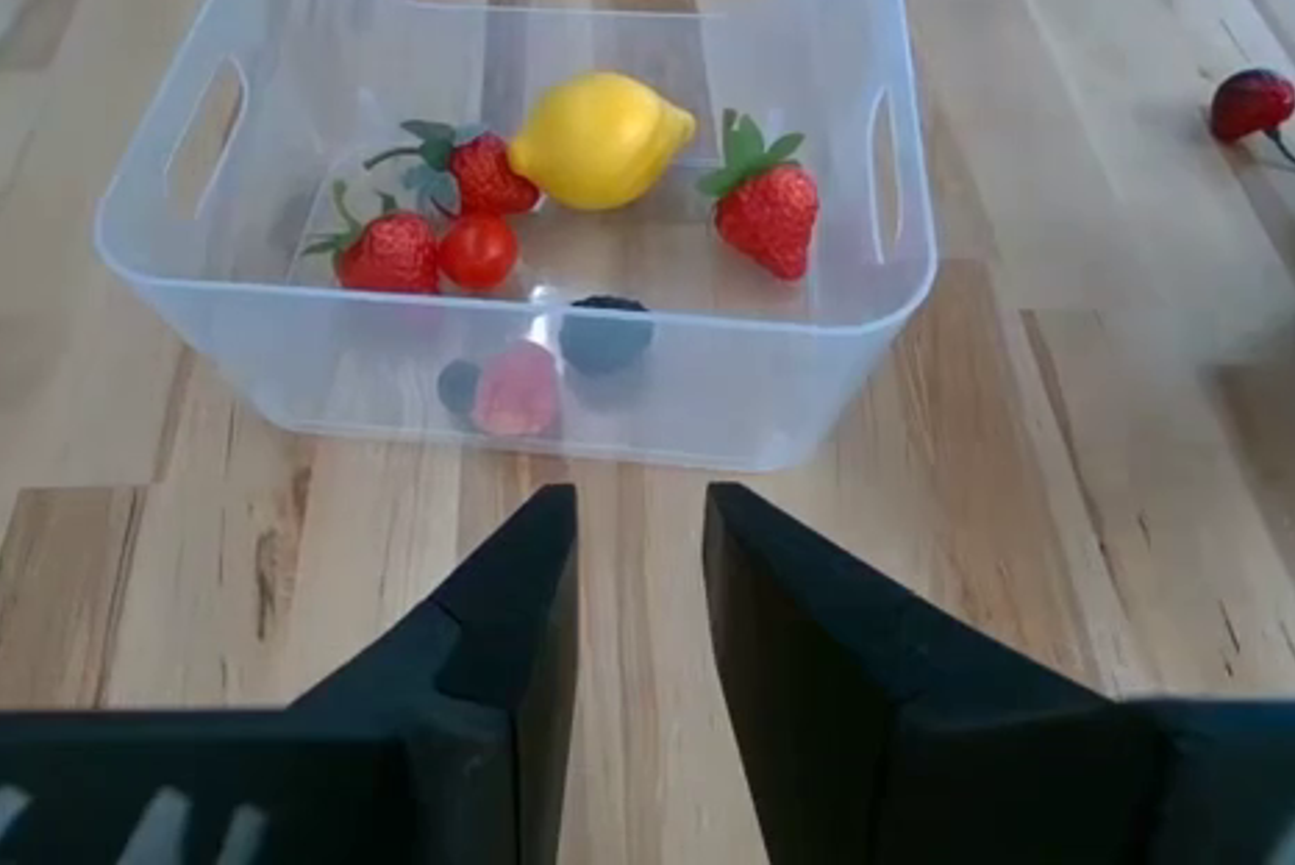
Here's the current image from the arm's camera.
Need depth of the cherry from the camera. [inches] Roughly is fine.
roughly 12 inches
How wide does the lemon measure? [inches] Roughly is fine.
roughly 2 inches
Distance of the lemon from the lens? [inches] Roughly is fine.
roughly 11 inches
